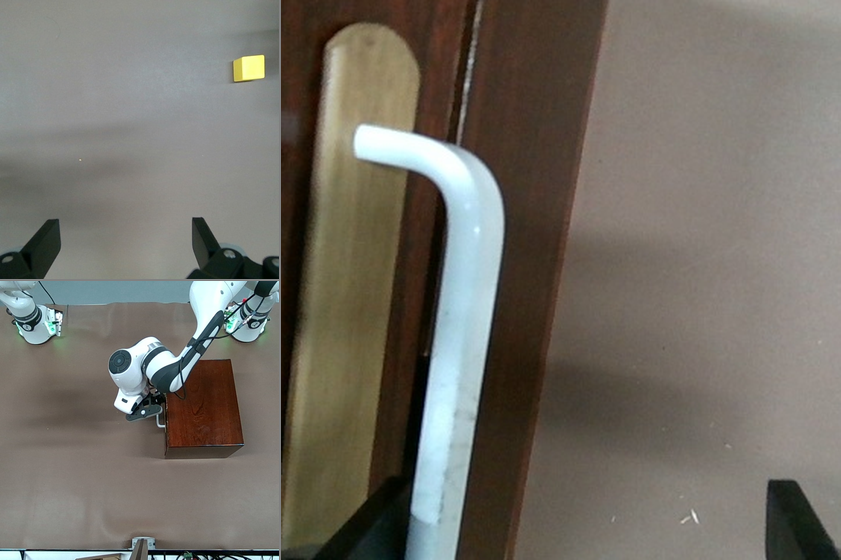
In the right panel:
range to the handle seen at (452, 372) from gripper tips: 65 mm
